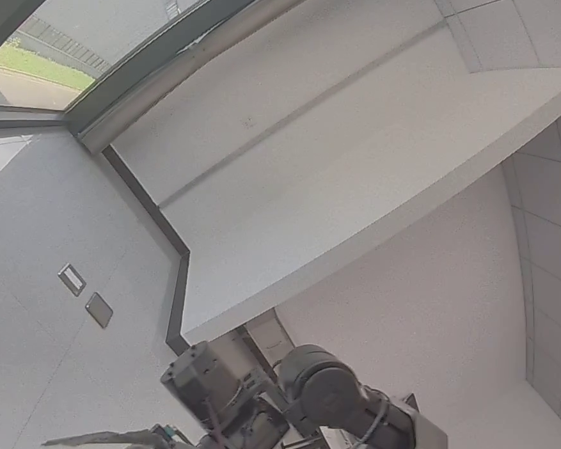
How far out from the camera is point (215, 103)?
2405 mm

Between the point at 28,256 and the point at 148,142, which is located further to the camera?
the point at 148,142

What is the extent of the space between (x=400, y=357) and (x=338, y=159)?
206.0 cm

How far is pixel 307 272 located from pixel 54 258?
111.1 cm

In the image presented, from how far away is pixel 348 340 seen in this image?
3.081 metres

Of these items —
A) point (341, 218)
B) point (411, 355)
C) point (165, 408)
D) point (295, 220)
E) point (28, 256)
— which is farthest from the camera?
point (411, 355)

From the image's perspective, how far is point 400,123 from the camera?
256.2 cm

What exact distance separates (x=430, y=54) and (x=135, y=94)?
2321mm

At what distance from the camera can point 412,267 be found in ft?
10.057

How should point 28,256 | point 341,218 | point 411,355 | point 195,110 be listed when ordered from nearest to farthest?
point 28,256
point 341,218
point 195,110
point 411,355

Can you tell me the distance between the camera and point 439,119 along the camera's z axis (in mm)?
2221

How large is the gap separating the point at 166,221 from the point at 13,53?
1.755 meters

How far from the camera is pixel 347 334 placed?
3.055 meters

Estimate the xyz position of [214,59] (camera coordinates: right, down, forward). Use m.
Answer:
(-0.409, -1.216, 2.318)

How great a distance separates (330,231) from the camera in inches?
67.85

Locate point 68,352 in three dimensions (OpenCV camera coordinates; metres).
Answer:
(-0.645, 0.398, 0.835)

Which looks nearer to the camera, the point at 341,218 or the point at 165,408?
the point at 165,408

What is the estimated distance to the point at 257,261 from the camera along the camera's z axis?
6.095ft

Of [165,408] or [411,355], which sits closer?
[165,408]

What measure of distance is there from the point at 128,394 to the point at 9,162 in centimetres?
109.0

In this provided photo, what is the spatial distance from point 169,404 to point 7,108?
5.166ft

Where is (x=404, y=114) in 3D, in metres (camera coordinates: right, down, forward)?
(1.012, -0.870, 2.696)

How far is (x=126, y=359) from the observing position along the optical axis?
3.650ft
